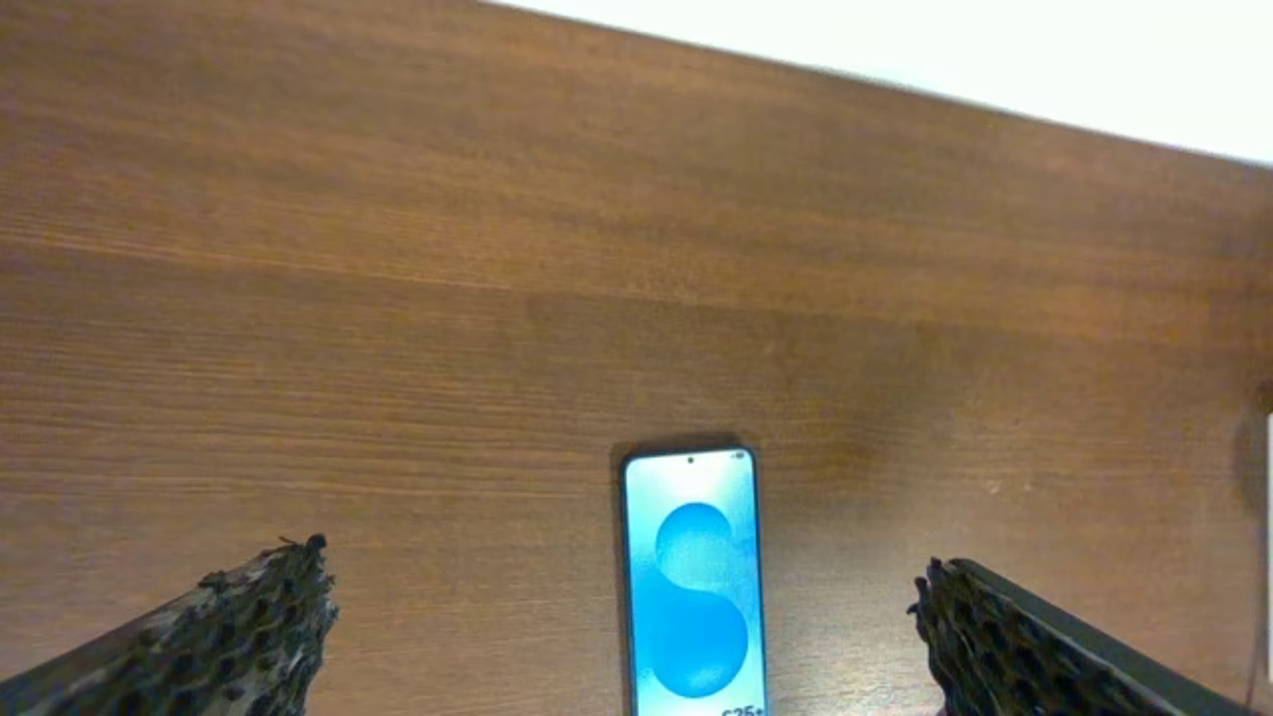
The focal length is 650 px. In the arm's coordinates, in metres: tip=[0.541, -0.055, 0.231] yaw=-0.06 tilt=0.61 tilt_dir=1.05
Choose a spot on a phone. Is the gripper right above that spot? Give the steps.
Phone: pixel (691, 510)
Where the gripper would land: (493, 463)
Error right in the image ≈ 0.103 m
Error up in the image ≈ -0.025 m
Image right, in the arm's axes = (cos(yaw), sin(yaw)) = (cos(-0.06), sin(-0.06)) = (0.998, -0.060)
Image up, in the arm's axes = (-sin(yaw), cos(yaw)) = (0.060, 0.998)
Move = error right × image right + error up × image up = 0.103 × (0.998, -0.060) + (-0.025) × (0.060, 0.998) = (0.101, -0.031) m
New position = tip + move = (0.541, -0.055) + (0.101, -0.031) = (0.642, -0.086) m
Length of the move = √(0.101² + (-0.031)²) = 0.106 m
Lined up (within 0.02 m)? 0.106 ≥ 0.02, so no
